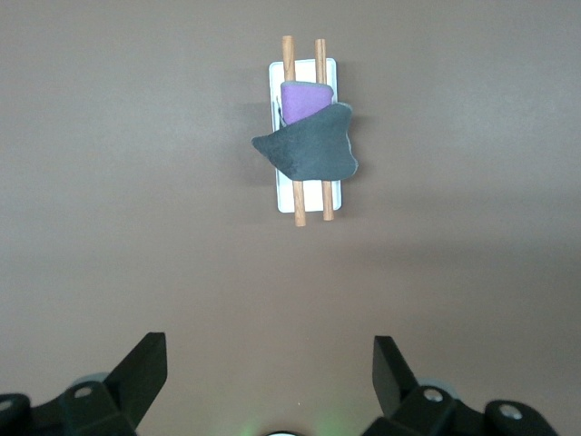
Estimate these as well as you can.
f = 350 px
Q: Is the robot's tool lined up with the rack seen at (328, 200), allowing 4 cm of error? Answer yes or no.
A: no
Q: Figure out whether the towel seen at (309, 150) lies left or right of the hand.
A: right
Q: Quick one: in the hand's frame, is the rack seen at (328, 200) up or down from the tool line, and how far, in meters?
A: up by 0.063 m
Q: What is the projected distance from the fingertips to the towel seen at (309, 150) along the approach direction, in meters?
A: 0.300 m
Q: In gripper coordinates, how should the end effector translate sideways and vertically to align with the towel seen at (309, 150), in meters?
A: right by 0.030 m, then up by 0.128 m
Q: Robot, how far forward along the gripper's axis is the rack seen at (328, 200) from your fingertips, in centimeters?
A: 34.0 cm
